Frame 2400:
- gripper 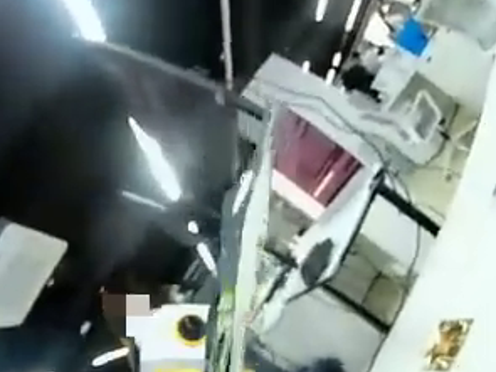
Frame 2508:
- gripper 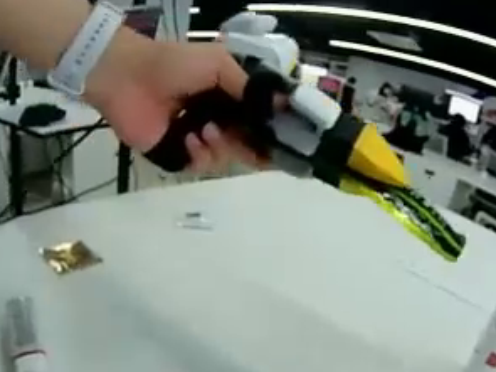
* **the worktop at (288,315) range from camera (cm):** 36
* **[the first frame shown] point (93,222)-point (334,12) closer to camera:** point (93,222)
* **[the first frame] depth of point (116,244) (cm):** 389
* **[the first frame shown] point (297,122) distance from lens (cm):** 71
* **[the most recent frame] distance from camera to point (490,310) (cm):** 45
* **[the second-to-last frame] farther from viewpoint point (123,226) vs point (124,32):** point (123,226)
